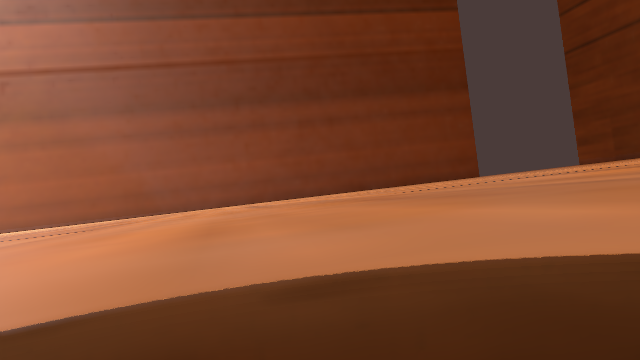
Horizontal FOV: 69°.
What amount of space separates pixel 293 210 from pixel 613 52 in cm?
254.6

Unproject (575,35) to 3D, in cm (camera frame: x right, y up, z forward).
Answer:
(131.1, 74.2, 238.8)

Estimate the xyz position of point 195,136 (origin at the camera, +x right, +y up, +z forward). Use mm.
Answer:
(-457, 160, 1707)

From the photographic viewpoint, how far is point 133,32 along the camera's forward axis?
1.68 meters

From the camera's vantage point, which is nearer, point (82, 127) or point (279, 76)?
point (82, 127)

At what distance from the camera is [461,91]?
1947 millimetres

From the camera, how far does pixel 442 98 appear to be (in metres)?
1.93

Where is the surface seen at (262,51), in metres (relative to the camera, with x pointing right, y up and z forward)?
(-0.220, 0.491, 1.777)

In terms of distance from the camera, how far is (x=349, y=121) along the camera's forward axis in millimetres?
1835

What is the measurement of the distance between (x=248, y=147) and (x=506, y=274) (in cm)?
155.3

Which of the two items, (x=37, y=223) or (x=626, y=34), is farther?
(x=626, y=34)

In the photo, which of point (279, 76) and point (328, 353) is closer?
point (328, 353)

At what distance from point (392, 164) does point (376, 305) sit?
5.495 ft

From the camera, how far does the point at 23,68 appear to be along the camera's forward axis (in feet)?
5.24

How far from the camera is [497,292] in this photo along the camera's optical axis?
21.1 centimetres

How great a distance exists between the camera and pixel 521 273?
24.5 cm

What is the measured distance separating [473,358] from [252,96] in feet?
5.54

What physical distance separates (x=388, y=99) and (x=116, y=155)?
1049 mm

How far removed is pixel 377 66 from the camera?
187.3 cm

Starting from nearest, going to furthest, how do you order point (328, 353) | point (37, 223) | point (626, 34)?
point (328, 353)
point (37, 223)
point (626, 34)

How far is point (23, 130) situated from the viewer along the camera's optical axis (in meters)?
1.59

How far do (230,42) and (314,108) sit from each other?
15.77 inches

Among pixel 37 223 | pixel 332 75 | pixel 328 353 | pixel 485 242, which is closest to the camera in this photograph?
pixel 485 242
